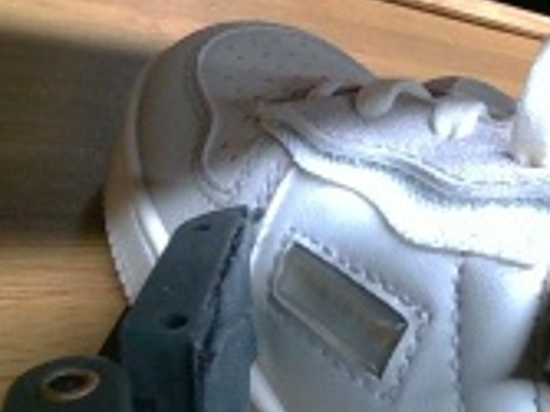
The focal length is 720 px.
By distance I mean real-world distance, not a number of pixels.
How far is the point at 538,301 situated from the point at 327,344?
28 millimetres

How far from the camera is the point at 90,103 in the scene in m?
0.180

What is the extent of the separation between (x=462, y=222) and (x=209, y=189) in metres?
0.046

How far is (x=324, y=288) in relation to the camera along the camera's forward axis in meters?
0.097

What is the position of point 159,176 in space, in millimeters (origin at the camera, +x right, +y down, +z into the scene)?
(-20, -5, 130)

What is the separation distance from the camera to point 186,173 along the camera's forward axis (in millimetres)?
127

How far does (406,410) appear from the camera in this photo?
0.088 m

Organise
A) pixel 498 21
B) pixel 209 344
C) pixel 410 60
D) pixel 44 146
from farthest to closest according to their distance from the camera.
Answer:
1. pixel 498 21
2. pixel 410 60
3. pixel 44 146
4. pixel 209 344

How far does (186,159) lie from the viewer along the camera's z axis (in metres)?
0.129

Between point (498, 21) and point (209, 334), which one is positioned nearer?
point (209, 334)

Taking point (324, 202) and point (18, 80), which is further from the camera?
point (18, 80)

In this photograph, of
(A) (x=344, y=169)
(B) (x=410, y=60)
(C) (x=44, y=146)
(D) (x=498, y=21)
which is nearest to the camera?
(A) (x=344, y=169)

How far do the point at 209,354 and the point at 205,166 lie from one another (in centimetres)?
5.2

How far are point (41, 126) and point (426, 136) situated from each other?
100mm

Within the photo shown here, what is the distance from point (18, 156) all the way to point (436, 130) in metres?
0.096

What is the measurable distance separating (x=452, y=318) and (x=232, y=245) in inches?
1.18

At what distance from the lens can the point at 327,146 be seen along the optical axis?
0.339 ft

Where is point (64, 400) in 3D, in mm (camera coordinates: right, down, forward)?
(-19, 18, 67)

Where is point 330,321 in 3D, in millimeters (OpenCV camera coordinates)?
(8, 15, 95)

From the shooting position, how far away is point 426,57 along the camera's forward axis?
0.289m

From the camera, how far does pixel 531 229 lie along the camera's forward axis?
0.090m

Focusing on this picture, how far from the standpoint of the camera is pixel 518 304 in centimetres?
8.5
